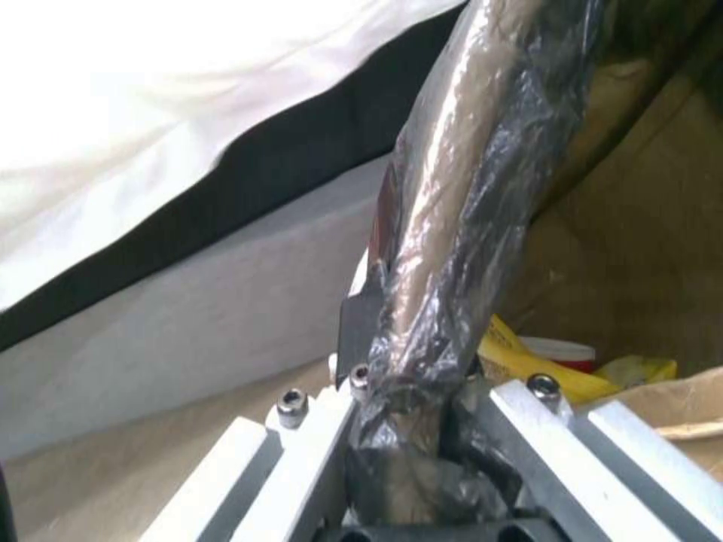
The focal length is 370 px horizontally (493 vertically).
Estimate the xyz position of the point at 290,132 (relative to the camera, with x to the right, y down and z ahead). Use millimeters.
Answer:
(-67, -99, 345)

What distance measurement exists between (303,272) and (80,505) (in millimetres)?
388

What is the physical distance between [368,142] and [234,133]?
0.136 m

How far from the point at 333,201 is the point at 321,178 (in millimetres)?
22

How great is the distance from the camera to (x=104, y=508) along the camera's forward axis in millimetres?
473

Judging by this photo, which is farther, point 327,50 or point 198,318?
point 198,318

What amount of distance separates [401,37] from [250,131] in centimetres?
14.9

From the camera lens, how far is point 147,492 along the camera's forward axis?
47.7cm

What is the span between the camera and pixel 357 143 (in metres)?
0.381

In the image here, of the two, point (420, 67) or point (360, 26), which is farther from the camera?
point (420, 67)

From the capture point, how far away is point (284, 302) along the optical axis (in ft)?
1.392

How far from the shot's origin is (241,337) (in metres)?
0.442

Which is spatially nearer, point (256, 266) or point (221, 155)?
point (221, 155)

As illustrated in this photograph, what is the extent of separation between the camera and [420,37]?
0.340 meters

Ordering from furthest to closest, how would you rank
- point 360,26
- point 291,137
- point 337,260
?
point 337,260
point 291,137
point 360,26

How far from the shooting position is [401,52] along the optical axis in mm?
344

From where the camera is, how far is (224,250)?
37.4 cm

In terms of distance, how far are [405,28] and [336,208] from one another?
14.5 centimetres

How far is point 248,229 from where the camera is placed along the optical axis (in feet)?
1.247

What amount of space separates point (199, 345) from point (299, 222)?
0.591 feet

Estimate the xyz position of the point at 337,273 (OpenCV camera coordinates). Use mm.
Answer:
(-28, 0, 429)

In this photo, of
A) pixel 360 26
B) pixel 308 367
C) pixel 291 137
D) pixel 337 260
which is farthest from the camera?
pixel 308 367

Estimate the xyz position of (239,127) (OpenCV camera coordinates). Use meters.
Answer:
(-0.105, -0.094, 0.317)
